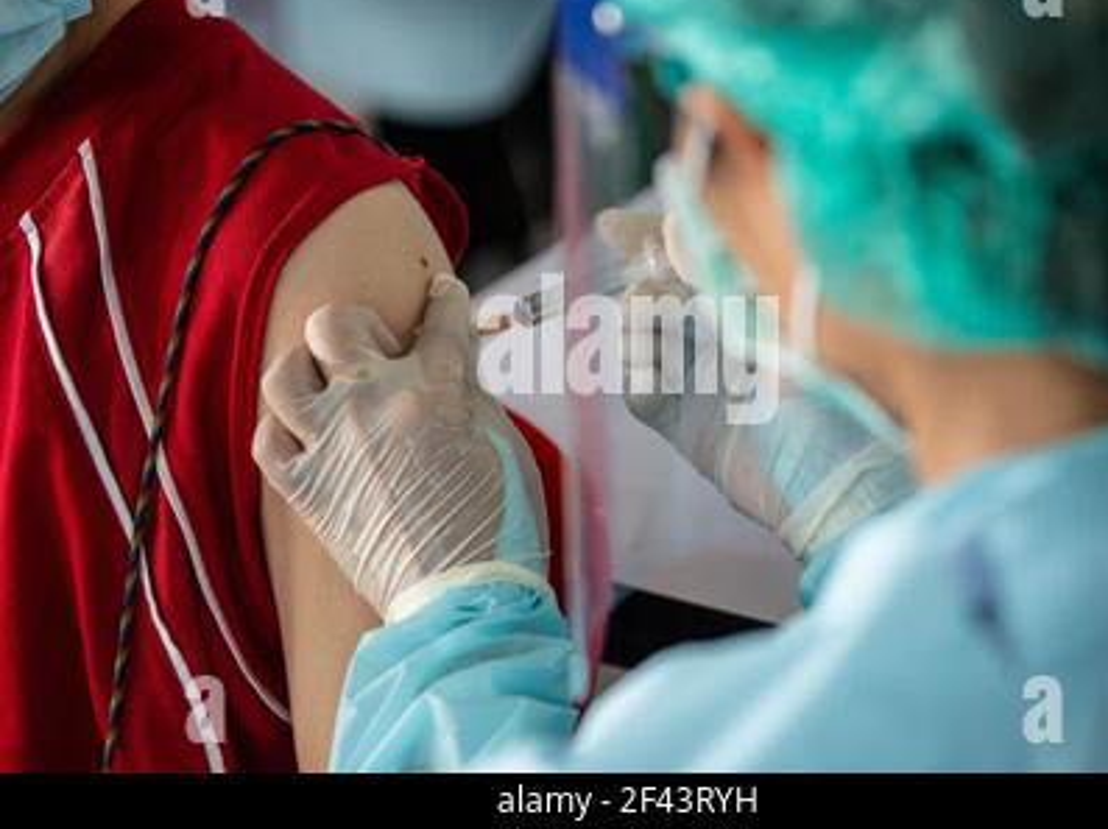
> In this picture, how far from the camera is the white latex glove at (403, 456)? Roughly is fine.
128cm
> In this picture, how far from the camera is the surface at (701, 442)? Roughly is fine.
141cm
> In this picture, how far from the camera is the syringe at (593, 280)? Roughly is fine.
132cm
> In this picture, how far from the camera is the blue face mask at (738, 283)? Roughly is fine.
107cm
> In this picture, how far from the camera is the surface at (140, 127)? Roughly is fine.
133cm
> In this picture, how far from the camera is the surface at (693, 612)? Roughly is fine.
160cm
